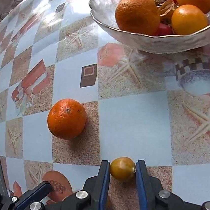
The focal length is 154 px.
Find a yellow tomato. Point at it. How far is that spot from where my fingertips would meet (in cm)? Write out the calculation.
Where the fingertips would meet: pixel (123, 169), depth ~ 12.9 cm
Yellow tomato: pixel (122, 169), depth ~ 11.5 cm
Forward = object depth - fingertip depth = 11.5 - 12.9 = -1.4 cm
Right of the fingertips ~ 0.0 cm
Down from the fingertips ~ -0.4 cm
Total distance = sqrt(forward**2 + right**2 + down**2) = sqrt((-1.4)**2 + 0.0**2 + (-0.4)**2) = 1.5 cm
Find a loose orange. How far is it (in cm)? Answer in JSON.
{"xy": [66, 118], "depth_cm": 12.5}
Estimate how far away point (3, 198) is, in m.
0.123
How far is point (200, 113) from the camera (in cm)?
11.4
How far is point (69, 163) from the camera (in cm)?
15.6
